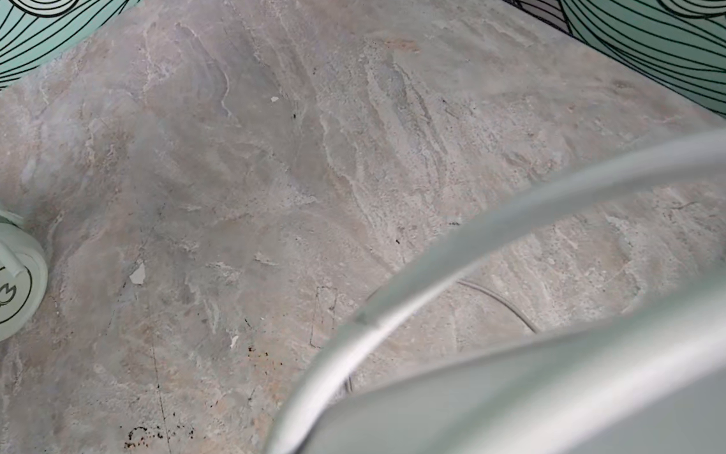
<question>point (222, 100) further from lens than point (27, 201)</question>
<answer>Yes</answer>
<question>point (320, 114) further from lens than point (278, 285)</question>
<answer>Yes</answer>
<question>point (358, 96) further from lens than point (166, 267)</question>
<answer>Yes</answer>
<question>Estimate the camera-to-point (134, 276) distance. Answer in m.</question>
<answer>0.37 metres</answer>
